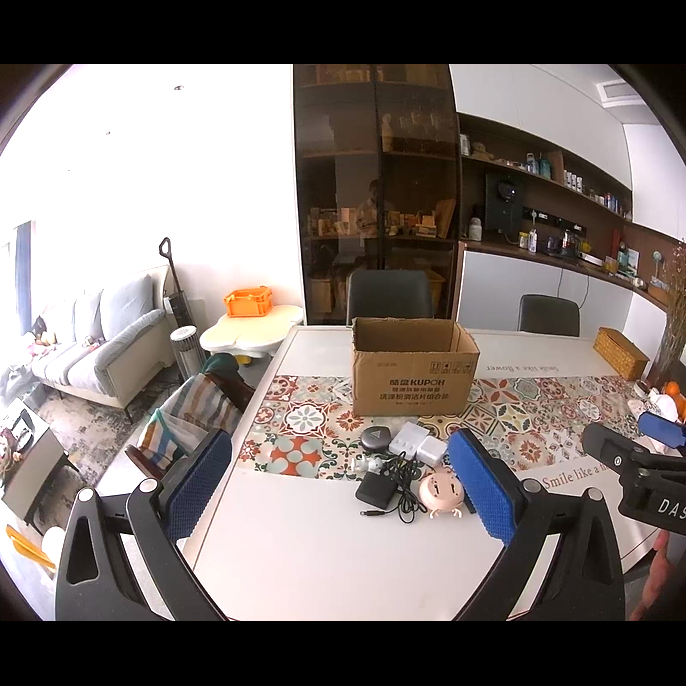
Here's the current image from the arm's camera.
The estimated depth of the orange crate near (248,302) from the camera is 161.0 cm.
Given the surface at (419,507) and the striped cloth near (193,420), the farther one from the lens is the striped cloth near (193,420).
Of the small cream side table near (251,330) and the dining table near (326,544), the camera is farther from the small cream side table.
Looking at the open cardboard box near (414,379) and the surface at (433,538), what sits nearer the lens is the surface at (433,538).
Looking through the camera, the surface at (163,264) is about 172.7 cm away.
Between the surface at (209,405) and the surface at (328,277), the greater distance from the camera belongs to the surface at (328,277).
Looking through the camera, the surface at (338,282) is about 151.2 cm away.
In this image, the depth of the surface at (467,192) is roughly 127.5 cm.
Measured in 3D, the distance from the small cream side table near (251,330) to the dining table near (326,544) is 135.8 cm.
